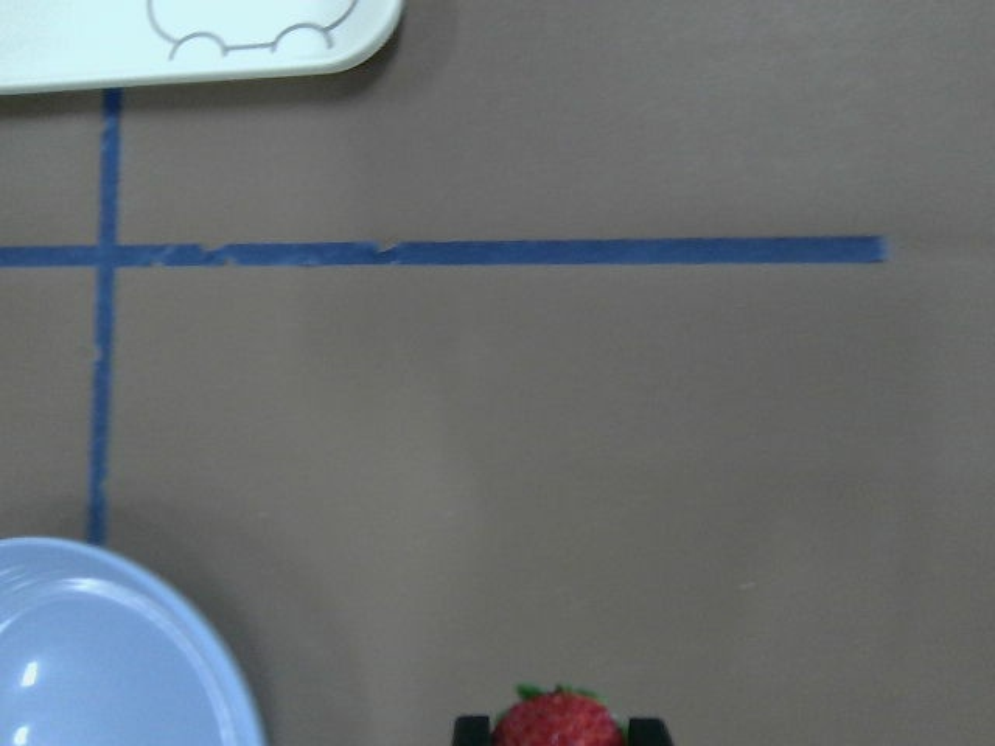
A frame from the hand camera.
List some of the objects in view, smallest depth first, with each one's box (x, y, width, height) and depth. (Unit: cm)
1. blue tape: [382, 236, 504, 30], 27.1 cm
2. blue tape: [115, 242, 267, 25], 31.1 cm
3. light blue bowl: [0, 538, 264, 208], 31.8 cm
4. blue tape: [87, 90, 34, 456], 33.3 cm
5. blue tape: [0, 246, 98, 23], 33.7 cm
6. white plastic tray: [0, 0, 403, 93], 34.0 cm

